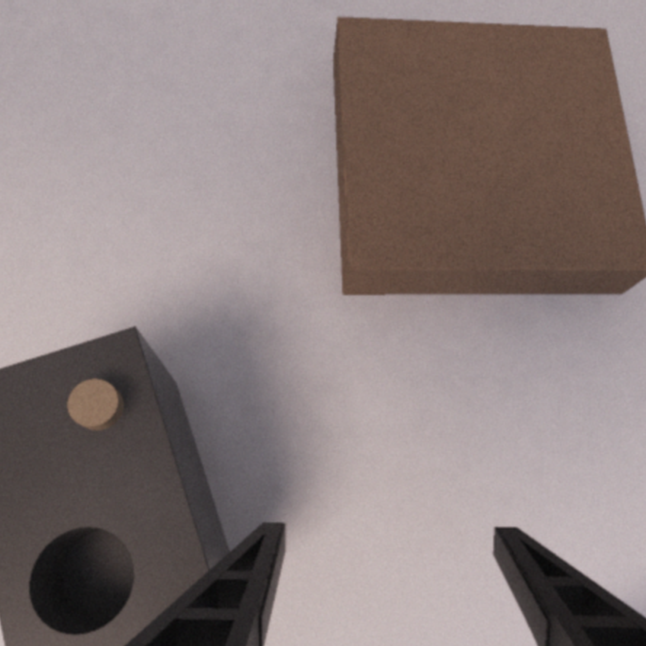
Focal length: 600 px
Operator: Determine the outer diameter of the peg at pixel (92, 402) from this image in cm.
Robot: 1.4 cm.
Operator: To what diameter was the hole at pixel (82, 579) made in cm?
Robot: 2.8 cm.
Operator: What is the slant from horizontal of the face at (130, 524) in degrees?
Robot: 0 deg.
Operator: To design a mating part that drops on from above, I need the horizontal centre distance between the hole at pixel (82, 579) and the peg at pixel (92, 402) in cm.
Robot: 4.8 cm.
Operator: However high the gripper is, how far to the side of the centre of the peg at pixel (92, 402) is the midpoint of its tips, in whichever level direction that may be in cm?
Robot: 8.7 cm.
